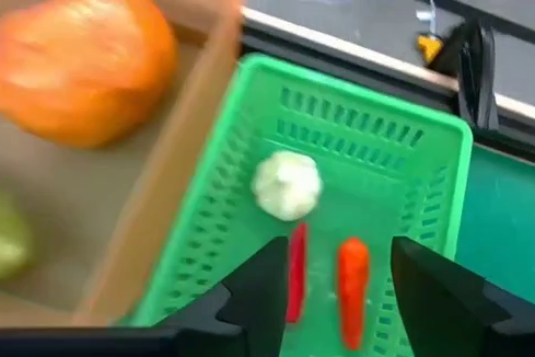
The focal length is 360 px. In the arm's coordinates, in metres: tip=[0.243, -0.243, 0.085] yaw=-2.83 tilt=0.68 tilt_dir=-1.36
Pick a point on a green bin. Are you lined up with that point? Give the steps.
Green bin: at (438, 191)
Where the gripper would land if it went straight down: (320, 280)
Error right in the picture: about 0.054 m
Error up in the picture: about 0.039 m
Picture right, in the arm's axes = (cos(yaw), sin(yaw)) = (cos(-2.83), sin(-2.83)) = (-0.952, -0.307)
Picture up, in the arm's axes = (-sin(yaw), cos(yaw)) = (0.307, -0.952)
Move = error right * picture right + error up * picture up = 0.054 * (-0.952, -0.307) + 0.039 * (0.307, -0.952) = (-0.039, -0.054) m
Goal = tip + move = (0.243, -0.243) + (-0.039, -0.054) = (0.204, -0.297) m
Length of the move = sqrt((-0.039)^2 + (-0.054)^2) = 0.067 m
Lined up (within 0.02 m)? 0.067 >= 0.02, so no
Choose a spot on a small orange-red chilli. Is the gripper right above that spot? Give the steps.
Small orange-red chilli: at (350, 287)
Where the gripper would land if it went straight down: (320, 280)
Error right in the picture: about 0.014 m
Error up in the picture: about -0.005 m
Picture right, in the arm's axes = (cos(yaw), sin(yaw)) = (cos(-2.83), sin(-2.83)) = (-0.952, -0.307)
Picture up, in the arm's axes = (-sin(yaw), cos(yaw)) = (0.307, -0.952)
Move = error right * picture right + error up * picture up = 0.014 * (-0.952, -0.307) + (-0.005) * (0.307, -0.952) = (-0.015, 0.000) m
Goal = tip + move = (0.243, -0.243) + (-0.015, 0.000) = (0.228, -0.243) m
Length of the move = sqrt((-0.015)^2 + 0.000^2) = 0.015 m
Lined up (within 0.02 m)? 0.015 < 0.02, so yes
